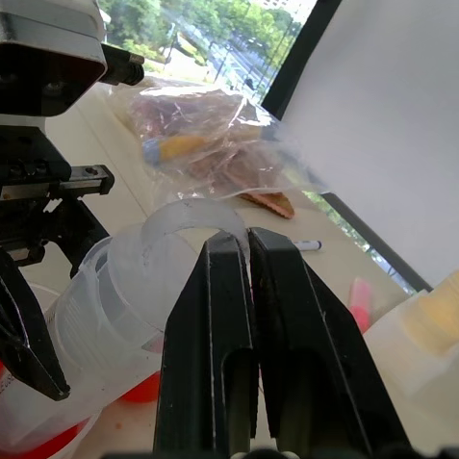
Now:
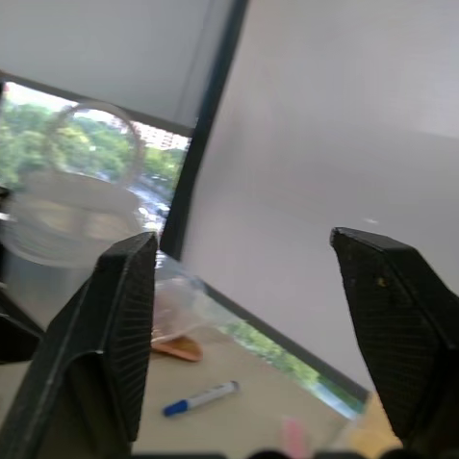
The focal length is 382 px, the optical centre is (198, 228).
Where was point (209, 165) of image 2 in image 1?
[336, 29]
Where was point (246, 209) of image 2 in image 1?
[365, 85]
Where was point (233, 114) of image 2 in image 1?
out of view
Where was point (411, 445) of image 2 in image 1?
on the gripper
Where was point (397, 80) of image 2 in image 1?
out of view
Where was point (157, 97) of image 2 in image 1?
out of view
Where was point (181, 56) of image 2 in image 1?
out of view
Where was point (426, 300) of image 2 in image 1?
on the gripper
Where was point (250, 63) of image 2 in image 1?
out of view
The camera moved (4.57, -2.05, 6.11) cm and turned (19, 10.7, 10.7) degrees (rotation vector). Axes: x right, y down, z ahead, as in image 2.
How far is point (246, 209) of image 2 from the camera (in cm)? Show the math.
In image 1: (365, 85)
Lens distortion: small
Corrected for the turn = (365, 85) rotated by (-19, -10.7, -10.7) degrees = (263, 203)
Shift in x = 263 - 246 = 17 px
Pixels from centre = 263 - 198 = 65 px
Depth = (focal length * move right - pixels from centre * move ahead) / shift = (382 * 4.57 - 65 * 6.11) / 17 = (1745.74 - 397.15) / 17 = 1348.59 / 17 = 79.3 cm
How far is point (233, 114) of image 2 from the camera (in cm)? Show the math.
In image 1: out of view, so can't triangulate
Estimated depth ~ 80.5 cm
